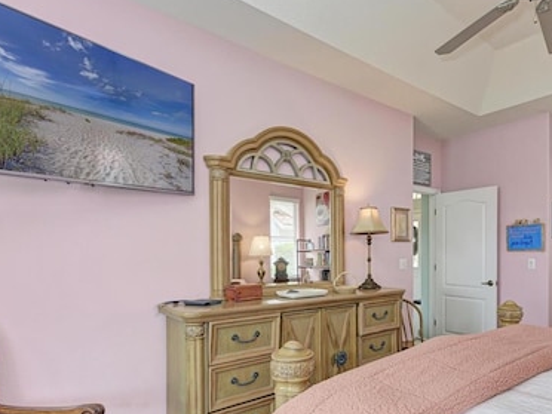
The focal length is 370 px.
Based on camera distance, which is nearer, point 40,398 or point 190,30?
point 40,398

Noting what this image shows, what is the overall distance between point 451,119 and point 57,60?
132 inches

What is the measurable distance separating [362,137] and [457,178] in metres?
1.69

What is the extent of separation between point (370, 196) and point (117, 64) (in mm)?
2112

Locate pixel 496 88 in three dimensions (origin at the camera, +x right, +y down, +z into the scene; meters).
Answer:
(2.16, -1.15, 3.48)

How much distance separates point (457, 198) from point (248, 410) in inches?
130

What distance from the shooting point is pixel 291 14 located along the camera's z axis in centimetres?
243

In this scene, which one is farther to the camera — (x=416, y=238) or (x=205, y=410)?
(x=416, y=238)

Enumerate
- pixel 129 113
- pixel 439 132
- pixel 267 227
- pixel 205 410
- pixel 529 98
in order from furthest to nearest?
pixel 439 132 > pixel 529 98 > pixel 267 227 > pixel 129 113 > pixel 205 410

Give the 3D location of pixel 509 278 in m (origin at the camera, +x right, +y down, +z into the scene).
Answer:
(2.50, 0.75, 3.57)

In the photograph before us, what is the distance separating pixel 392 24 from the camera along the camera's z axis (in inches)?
110

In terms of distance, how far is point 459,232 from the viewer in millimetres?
4032

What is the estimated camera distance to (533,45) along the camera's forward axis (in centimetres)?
311

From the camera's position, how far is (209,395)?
197 centimetres

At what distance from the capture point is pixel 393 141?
359 centimetres

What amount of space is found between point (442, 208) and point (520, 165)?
0.95m

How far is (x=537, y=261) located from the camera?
3353 millimetres

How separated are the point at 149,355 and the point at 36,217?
37.0 inches

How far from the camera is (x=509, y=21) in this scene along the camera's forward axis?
291 centimetres

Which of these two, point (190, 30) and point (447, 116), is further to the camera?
point (447, 116)

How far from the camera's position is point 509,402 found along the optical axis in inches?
43.0

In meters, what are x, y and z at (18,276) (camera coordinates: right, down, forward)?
(-1.19, 0.35, 2.00)

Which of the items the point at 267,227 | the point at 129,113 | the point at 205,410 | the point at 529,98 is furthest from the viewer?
the point at 529,98
